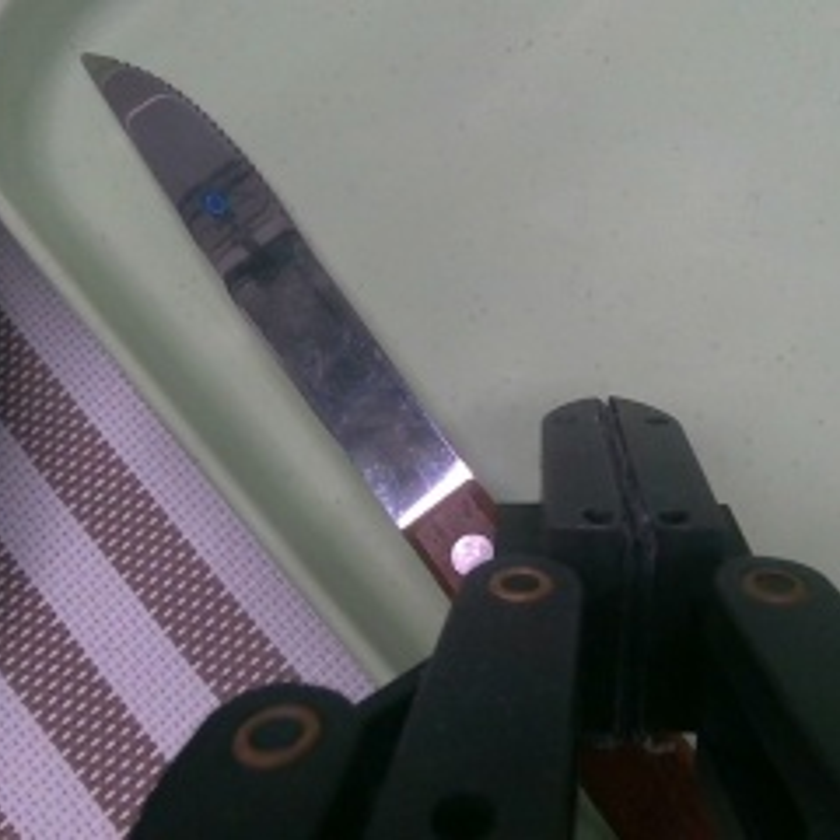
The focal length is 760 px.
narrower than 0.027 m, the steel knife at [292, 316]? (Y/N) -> Y.
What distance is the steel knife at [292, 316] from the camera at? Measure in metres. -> About 0.12 m.
